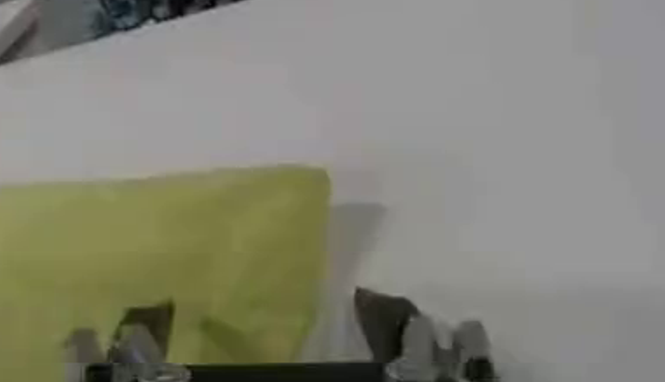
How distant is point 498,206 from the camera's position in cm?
25.3

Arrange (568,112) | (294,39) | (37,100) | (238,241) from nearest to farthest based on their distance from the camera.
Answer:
(238,241) < (568,112) < (294,39) < (37,100)

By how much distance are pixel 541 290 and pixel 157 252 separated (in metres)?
0.161

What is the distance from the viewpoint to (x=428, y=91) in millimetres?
326

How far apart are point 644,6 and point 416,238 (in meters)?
0.196

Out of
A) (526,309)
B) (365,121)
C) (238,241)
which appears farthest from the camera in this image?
(365,121)

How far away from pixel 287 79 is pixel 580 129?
0.180 m

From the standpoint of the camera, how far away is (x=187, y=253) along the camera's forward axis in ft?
0.839

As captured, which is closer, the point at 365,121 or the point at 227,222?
the point at 227,222

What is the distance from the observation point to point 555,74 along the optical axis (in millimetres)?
309

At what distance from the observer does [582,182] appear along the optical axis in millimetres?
252

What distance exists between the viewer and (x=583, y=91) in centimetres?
29.3

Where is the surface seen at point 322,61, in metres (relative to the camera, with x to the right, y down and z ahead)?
(-0.008, -0.085, 0.382)

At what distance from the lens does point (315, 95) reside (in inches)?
13.94

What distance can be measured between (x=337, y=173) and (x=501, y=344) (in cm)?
12.1

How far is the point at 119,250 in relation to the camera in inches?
10.59

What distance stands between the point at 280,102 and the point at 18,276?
0.594 ft

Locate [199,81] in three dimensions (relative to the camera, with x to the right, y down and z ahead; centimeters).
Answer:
(-9.6, -7.9, 40.9)

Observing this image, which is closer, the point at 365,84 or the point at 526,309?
the point at 526,309

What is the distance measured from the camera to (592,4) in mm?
348

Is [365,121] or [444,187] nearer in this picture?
[444,187]

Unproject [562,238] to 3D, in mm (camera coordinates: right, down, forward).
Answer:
(87, 18, 233)

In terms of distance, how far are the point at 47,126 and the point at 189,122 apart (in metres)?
0.138
